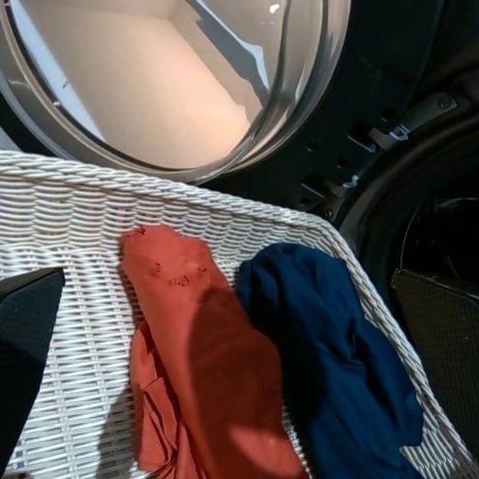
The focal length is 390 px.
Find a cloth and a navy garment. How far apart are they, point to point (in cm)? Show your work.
Cloth: pixel (206, 373), depth ≈ 24.6 cm
Navy garment: pixel (350, 394), depth ≈ 30.4 cm
Gap across the image ≈ 12.1 cm
Depth gap = 30.4 - 24.6 = 5.8 cm
Straight-line distance = √(gap across the image² + depth gap²) = √(12.1² + 5.8²) = 13.4 cm
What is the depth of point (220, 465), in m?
0.224
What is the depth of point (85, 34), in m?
0.280
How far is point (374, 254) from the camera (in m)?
0.419
